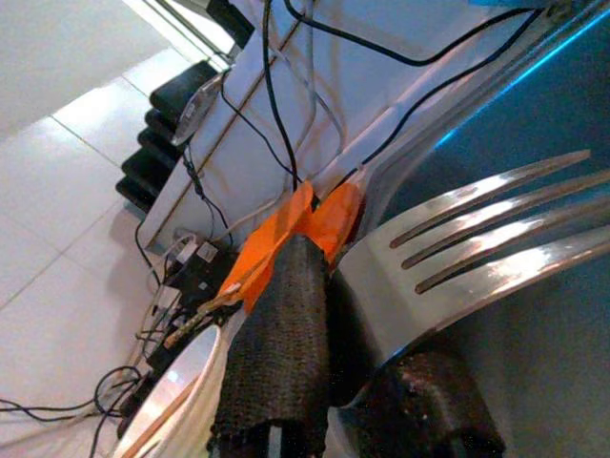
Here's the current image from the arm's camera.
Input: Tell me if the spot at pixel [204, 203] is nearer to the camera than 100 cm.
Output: Yes.
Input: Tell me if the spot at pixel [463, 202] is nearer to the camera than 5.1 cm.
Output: No.
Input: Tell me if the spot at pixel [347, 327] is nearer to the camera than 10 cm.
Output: Yes.
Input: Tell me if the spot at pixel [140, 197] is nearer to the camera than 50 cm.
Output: No.
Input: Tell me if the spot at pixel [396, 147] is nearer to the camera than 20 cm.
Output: No.
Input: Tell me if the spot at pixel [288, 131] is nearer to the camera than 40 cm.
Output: No.
